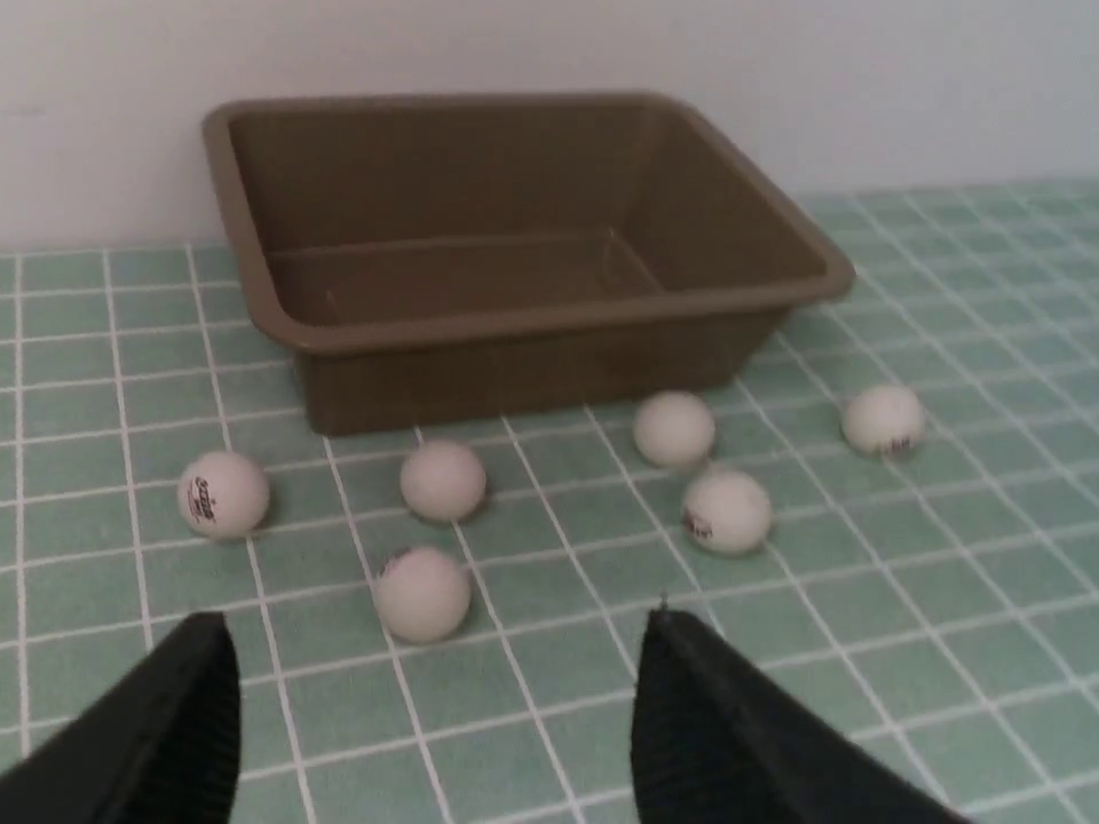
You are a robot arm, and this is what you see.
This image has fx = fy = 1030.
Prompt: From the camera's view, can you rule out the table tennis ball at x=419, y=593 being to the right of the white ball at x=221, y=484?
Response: no

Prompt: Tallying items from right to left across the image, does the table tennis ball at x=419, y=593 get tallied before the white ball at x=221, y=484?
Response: yes

